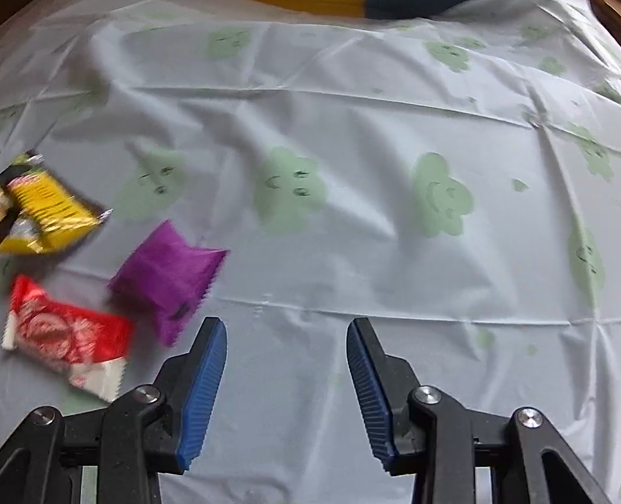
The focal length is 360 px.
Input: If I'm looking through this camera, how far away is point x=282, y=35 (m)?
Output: It's about 0.302 m away.
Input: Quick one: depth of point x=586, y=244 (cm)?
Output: 20.3 cm from the camera.
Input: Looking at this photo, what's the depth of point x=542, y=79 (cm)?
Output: Roughly 28.3 cm from the viewpoint.
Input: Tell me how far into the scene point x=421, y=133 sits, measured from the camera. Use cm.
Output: Roughly 24.4 cm.
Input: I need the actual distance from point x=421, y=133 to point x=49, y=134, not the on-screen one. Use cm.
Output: I get 31.7 cm.
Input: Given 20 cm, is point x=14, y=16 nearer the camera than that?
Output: no
